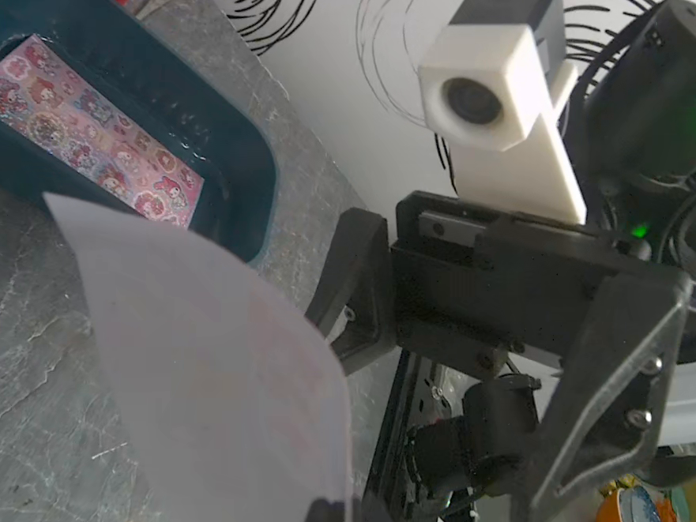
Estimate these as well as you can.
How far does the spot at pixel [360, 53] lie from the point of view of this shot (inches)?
26.5 inches or so.
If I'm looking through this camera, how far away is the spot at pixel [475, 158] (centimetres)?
It's 20.5 centimetres away.
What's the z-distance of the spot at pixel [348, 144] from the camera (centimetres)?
The camera is 74.6 centimetres from the spot at pixel [348, 144].
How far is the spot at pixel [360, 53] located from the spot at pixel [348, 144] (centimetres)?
It comes to 12.2 centimetres.
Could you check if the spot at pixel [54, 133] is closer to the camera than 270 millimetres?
no
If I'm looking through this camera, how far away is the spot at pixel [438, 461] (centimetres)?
Around 54.5 centimetres.
